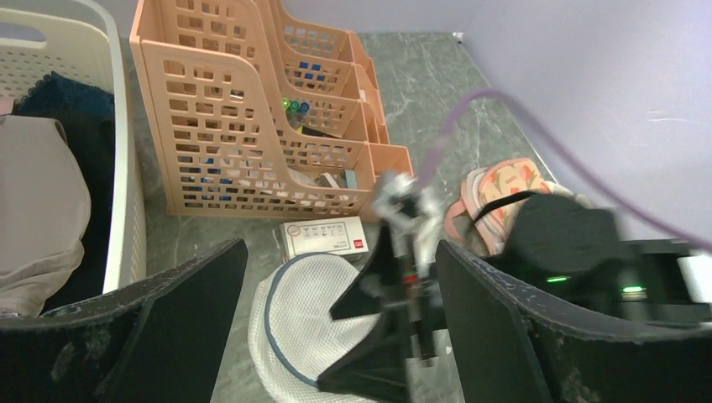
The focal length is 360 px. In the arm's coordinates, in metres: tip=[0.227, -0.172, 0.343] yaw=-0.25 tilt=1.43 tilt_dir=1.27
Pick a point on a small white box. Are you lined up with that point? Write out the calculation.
Small white box: at (324, 238)
Spot straight below the gripper: (262, 352)
Gap right in the image ≈ 0.062 m
Gap up in the image ≈ 0.149 m
Image right, in the arm's axes = (cos(yaw), sin(yaw)) = (cos(-0.25), sin(-0.25)) = (0.969, -0.247)
Image up, in the arm's axes = (-sin(yaw), cos(yaw)) = (0.247, 0.969)
Move = gap right * image right + gap up * image up = 0.062 * (0.969, -0.247) + 0.149 * (0.247, 0.969) = (0.097, 0.129) m
New position = tip + move = (0.227, -0.172) + (0.097, 0.129) = (0.324, -0.043) m
Length of the move = sqrt(0.097^2 + 0.129^2) = 0.161 m
Lined up (within 0.02 m)? 0.161 >= 0.02, so no
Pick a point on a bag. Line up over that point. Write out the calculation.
Bag: at (336, 332)
Spot straight below the gripper: (262, 352)
Gap right in the image ≈ 0.081 m
Gap up in the image ≈ 0.027 m
Image right, in the arm's axes = (cos(yaw), sin(yaw)) = (cos(-0.25), sin(-0.25)) = (0.969, -0.247)
Image up, in the arm's axes = (-sin(yaw), cos(yaw)) = (0.247, 0.969)
Move = gap right * image right + gap up * image up = 0.081 * (0.969, -0.247) + 0.027 * (0.247, 0.969) = (0.085, 0.006) m
New position = tip + move = (0.227, -0.172) + (0.085, 0.006) = (0.312, -0.166) m
Length of the move = sqrt(0.085^2 + 0.006^2) = 0.085 m
Lined up to begin with (within 0.02 m)? 0.085 >= 0.02, so no
